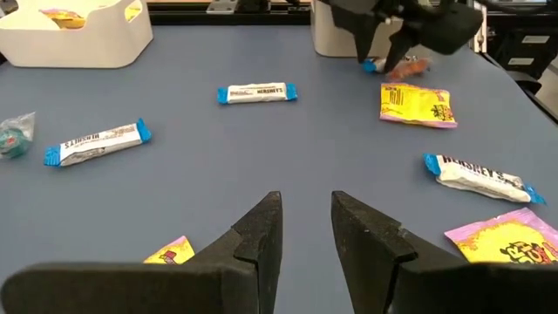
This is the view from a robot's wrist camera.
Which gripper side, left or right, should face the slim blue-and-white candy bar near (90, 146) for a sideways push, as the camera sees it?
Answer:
Left.
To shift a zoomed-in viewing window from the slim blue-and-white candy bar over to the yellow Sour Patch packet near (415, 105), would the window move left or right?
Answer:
Right.
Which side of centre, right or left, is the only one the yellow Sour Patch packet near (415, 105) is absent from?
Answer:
Left.
